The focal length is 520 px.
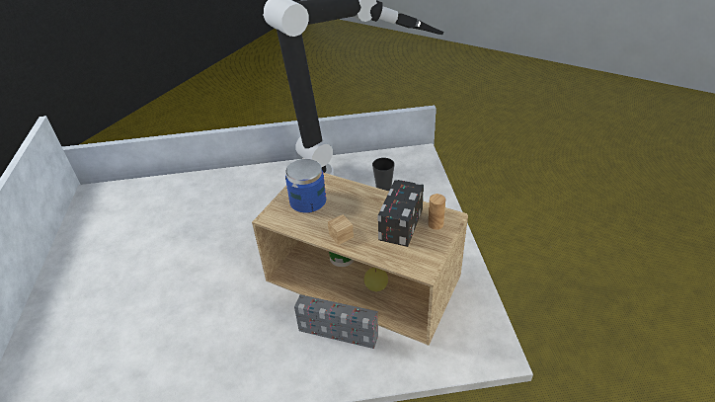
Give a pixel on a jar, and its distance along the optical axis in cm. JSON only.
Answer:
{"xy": [305, 186], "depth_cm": 117.5}

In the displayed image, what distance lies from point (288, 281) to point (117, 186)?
739 mm

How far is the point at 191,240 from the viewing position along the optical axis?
1482mm

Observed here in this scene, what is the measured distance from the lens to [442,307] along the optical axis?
4.028 feet

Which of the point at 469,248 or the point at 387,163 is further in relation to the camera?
the point at 387,163

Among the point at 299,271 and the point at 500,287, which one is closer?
the point at 299,271

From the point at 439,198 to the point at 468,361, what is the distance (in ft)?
1.20

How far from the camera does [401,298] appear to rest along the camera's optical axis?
1.29 m

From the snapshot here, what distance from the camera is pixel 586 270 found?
8.272 ft

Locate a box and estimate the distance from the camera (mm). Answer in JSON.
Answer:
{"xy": [337, 321], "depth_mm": 1164}

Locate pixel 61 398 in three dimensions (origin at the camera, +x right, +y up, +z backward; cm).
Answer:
(-64.1, -42.8, -113.6)

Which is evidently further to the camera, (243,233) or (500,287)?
(500,287)

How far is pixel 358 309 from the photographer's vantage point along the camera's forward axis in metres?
1.16

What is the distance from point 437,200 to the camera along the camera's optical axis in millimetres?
1130

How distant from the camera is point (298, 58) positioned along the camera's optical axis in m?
1.34

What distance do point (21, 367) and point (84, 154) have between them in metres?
0.71

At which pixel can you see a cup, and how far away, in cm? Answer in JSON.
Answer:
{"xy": [383, 173], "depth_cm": 153.6}

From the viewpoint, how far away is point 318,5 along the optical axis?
4.479 feet

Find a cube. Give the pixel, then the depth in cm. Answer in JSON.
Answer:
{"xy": [341, 229], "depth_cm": 112.9}

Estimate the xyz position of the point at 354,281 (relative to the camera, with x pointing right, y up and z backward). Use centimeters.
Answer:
(-0.9, -20.4, -133.6)

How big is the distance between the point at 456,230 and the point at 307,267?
426mm
